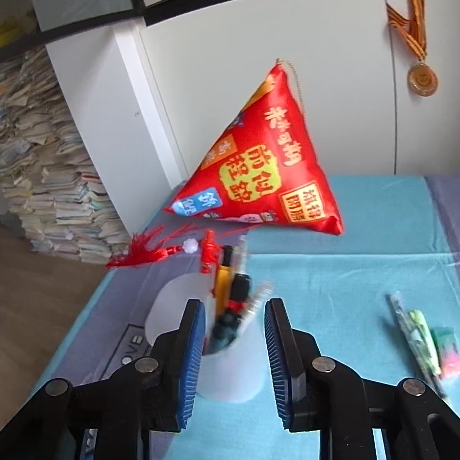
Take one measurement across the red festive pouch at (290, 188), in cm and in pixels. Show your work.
True size ≈ 17.9 cm
Opposite edges: (221, 135), (342, 228)
Size in pixels = √((342 - 221)² + (228 - 135)²) = 153 px
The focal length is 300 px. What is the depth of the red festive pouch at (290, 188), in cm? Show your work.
Distance = focal length · true size / size in pixels = 300 · 17.9 / 153 = 35.1 cm
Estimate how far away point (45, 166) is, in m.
1.00
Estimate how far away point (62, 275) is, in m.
1.28
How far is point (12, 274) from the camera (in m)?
1.40
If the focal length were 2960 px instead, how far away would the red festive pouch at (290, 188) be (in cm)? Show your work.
Distance = focal length · true size / size in pixels = 2960 · 17.9 / 153 = 346.3 cm
